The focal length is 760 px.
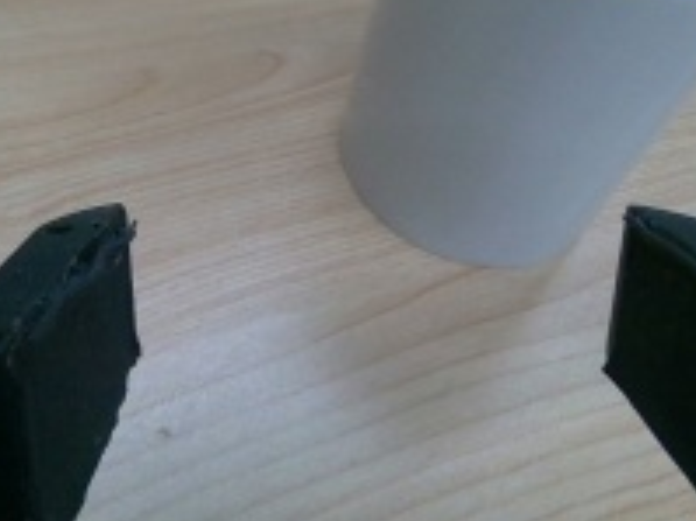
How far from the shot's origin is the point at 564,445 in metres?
0.193

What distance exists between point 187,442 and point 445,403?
0.210 feet

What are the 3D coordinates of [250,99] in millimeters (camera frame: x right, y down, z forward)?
(-31, -51, 237)

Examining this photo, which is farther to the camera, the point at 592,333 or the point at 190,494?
the point at 592,333

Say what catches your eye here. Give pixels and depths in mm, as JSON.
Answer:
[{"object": "cup", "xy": [557, 19], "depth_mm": 150}]

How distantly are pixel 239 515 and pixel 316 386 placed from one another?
0.036m

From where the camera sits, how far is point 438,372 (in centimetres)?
19.8

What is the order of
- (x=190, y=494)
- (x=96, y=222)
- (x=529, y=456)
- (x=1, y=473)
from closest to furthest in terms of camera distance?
(x=1, y=473), (x=96, y=222), (x=190, y=494), (x=529, y=456)

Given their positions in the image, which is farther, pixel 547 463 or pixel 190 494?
pixel 547 463

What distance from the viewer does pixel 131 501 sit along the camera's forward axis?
0.539 feet

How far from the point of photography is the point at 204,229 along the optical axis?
207 mm

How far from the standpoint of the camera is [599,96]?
165mm

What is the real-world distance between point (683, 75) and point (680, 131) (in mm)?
113

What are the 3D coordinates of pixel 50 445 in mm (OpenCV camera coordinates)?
(-29, 18, 74)

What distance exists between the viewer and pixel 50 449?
0.074 meters

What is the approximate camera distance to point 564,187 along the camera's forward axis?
0.192 m

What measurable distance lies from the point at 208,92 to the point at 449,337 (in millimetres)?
107

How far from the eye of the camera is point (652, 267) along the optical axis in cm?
9.3
